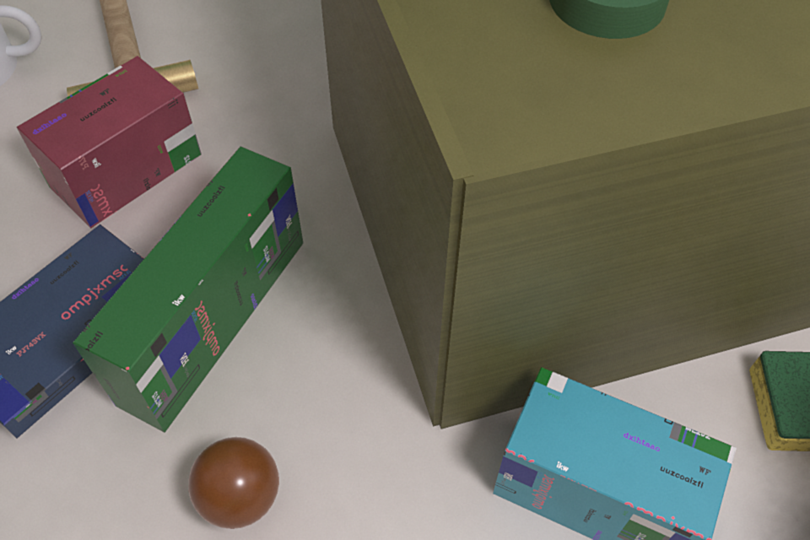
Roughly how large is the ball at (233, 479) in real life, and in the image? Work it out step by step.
Actual size ≈ 5.5 cm
Opposite edges: (233, 437), (233, 528)
Size in the image = 528 − 437 = 91 px
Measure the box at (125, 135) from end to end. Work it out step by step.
Actual size ≈ 13.0 cm
Opposite edges: (47, 181), (185, 100)
Size in the image = √((185 − 47)² + (181 − 100)²) = 160 px
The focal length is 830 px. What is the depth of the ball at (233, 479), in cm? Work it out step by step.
Depth = focal length × actual size / size in the image = 830 × 5.5 / 91 = 50.2 cm
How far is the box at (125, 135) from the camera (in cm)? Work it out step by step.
Depth = focal length × actual size / size in the image = 830 × 13.0 / 160 = 67.4 cm
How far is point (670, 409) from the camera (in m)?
0.59
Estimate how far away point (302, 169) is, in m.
0.71
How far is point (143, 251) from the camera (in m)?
0.66
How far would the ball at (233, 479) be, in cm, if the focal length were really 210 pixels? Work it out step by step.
Depth = focal length × actual size / size in the image = 210 × 5.5 / 91 = 12.7 cm
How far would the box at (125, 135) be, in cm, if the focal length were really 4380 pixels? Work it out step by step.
Depth = focal length × actual size / size in the image = 4380 × 13.0 / 160 = 355.9 cm
